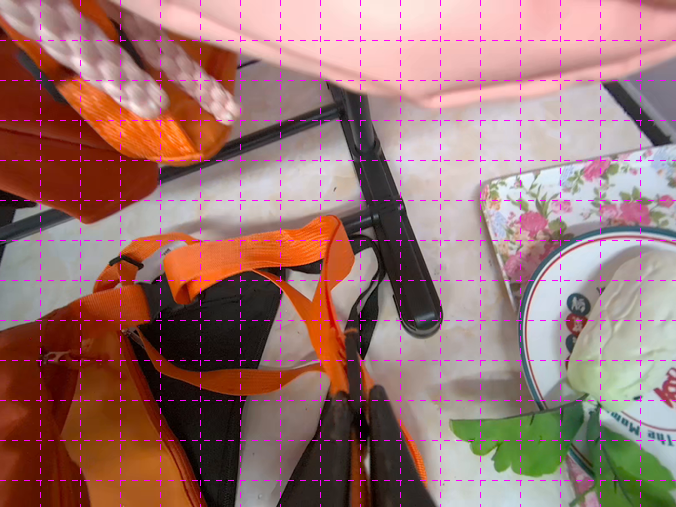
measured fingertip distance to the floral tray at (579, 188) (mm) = 330
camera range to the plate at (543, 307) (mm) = 249
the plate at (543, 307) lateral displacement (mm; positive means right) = 161
